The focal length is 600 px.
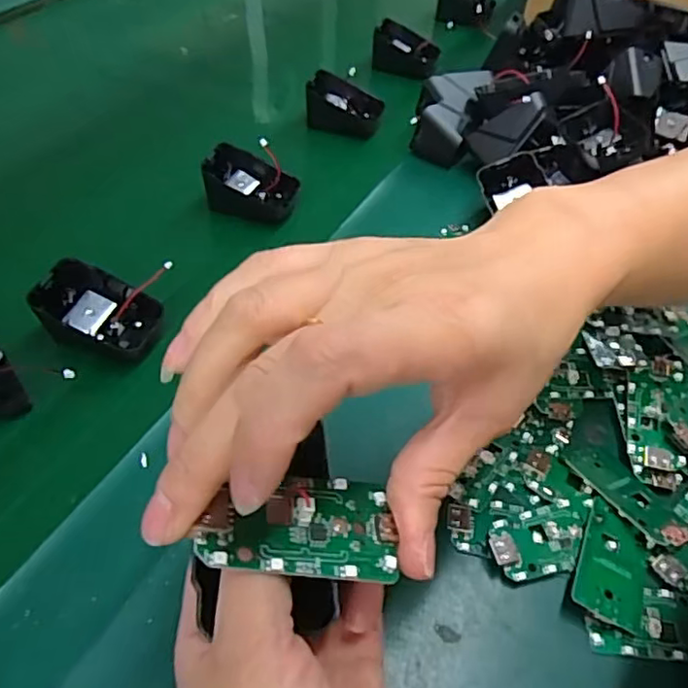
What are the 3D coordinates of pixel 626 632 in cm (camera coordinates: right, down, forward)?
(12.6, 12.8, 26.8)

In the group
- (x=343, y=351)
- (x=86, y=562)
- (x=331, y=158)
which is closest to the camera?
(x=343, y=351)

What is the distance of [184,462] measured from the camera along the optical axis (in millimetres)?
155

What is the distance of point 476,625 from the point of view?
10.73 inches

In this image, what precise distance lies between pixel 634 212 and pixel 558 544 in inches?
6.37

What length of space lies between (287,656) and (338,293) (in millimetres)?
97

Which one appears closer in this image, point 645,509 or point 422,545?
point 422,545

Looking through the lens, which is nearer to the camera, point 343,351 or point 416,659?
point 343,351

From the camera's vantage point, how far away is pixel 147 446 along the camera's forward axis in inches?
12.49

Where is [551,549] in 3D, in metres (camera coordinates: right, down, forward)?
(0.099, 0.098, 0.289)

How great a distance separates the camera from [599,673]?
0.262 meters

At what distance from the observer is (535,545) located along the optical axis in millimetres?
291

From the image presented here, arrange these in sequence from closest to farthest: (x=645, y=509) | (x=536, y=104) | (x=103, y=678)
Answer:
(x=103, y=678), (x=645, y=509), (x=536, y=104)

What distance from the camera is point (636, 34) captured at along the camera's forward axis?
516 mm

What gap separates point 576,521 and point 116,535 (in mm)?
223

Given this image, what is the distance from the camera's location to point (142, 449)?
1.037 feet

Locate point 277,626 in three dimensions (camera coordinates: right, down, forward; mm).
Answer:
(-18, 75, 161)

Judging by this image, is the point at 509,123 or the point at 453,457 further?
the point at 509,123

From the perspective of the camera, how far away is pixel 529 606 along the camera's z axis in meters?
0.279

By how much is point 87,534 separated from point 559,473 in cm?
23.6

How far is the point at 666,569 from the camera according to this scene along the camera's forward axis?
284 millimetres

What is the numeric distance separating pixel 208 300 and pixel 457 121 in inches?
14.41

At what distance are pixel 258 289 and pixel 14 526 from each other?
21.1cm
